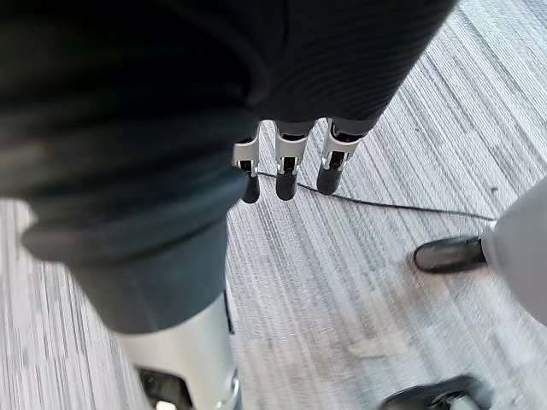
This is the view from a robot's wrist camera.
What distance is the spot at pixel x=276, y=301 from the camera at? Answer in m. Tell me briefly.
Close to 0.597 m.
For this image, determine the depth of the spot at pixel x=224, y=137. Answer in m. Answer in a sentence.
Its depth is about 0.054 m.
depth of the spot at pixel x=120, y=367 relative to the spot at pixel x=300, y=202, how much more
Answer in m. Tell me briefly.
Close to 0.115 m.
Say whether the spot at pixel x=427, y=358 sits closer to the lens than the spot at pixel x=414, y=40 does. Return a boolean.
False
Estimate the distance between the camera and the spot at pixel x=245, y=393. Answer in m. Tell me briefly.
0.594 m from the camera.
Kindly provide the distance between the spot at pixel x=276, y=301 and the spot at pixel x=120, y=367. Answer in m. Answer in a sentence.
The distance is about 0.506 m.
